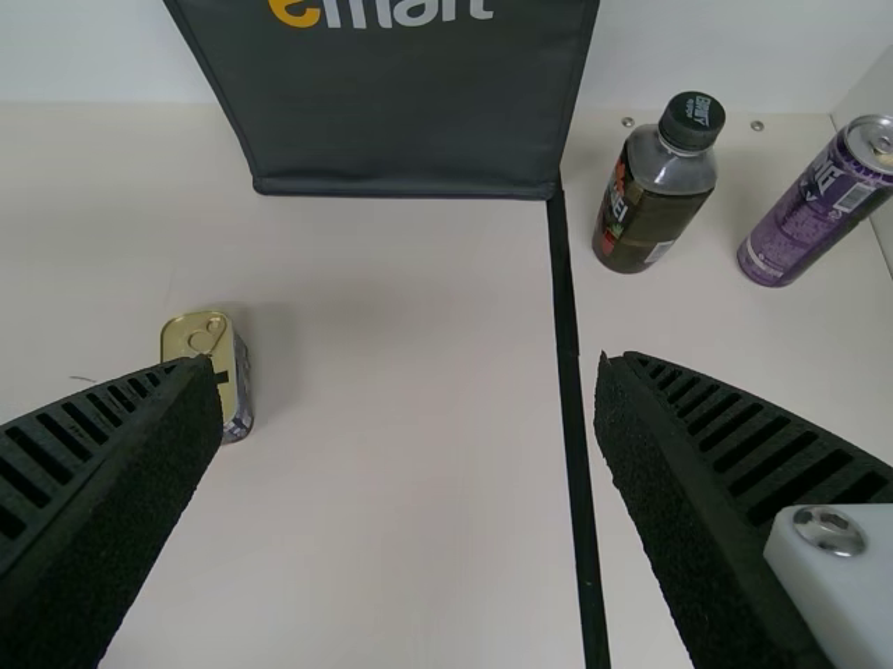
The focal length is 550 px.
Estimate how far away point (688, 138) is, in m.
0.373
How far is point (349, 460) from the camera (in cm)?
43.3
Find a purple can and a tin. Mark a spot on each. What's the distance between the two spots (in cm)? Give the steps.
Purple can: at (816, 209), depth ≈ 41.9 cm
Tin: at (232, 344), depth ≈ 42.9 cm
Offset in the image plane ≈ 46.6 cm
Depth offset = 42.9 - 41.9 = 1.0 cm
Straight-line distance = sqrt(offset in the image plane^2 + depth offset^2) = sqrt(46.6^2 + 1.0^2) = 46.6 cm
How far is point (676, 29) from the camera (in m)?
0.525
